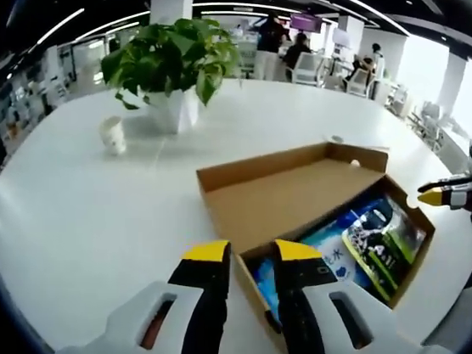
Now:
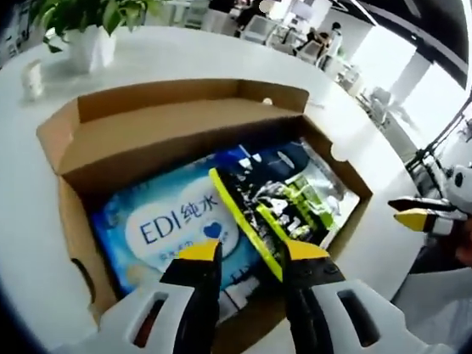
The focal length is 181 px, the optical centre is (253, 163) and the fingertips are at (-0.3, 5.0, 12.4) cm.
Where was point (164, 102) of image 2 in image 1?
[273, 172]
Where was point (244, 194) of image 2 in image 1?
[359, 245]
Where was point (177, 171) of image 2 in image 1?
[314, 235]
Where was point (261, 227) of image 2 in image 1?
[371, 265]
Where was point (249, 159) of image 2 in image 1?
[359, 220]
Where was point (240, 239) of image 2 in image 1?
[356, 275]
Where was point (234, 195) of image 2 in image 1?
[355, 248]
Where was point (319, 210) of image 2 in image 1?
[401, 247]
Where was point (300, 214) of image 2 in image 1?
[391, 252]
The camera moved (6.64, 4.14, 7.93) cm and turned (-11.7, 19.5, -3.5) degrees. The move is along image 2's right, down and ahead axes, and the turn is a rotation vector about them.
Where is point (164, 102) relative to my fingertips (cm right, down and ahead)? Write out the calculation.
Same point in image 1: (273, 172)
Lens distortion: too large to triangulate
Estimated depth ≈ 24.7 cm
Right of the camera ≈ -14.0 cm
Down from the camera ≈ -9.6 cm
From the fingertips = (right, down, depth) − fingertips = (-14.0, -9.6, 24.7) − (-0.3, 5.0, 12.4) = (-13.7, -14.6, 12.3) cm
Between the fingers? no
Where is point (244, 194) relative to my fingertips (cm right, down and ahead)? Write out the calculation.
Same point in image 1: (359, 245)
Lens distortion: too large to triangulate
Estimated depth ≈ 15.2 cm
Right of the camera = (x − centre x) × depth / focal length = (244 − 253) × 15.2 / 181 = -0.8 cm
Down from the camera = (y − centre y) × depth / focal length = (194 − 163) × 15.2 / 181 = 2.6 cm
From the fingertips = (right, down, depth) − fingertips = (-0.8, 2.6, 15.2) − (-0.3, 5.0, 12.4) = (-0.5, -2.4, 2.8) cm
Between the fingers? no
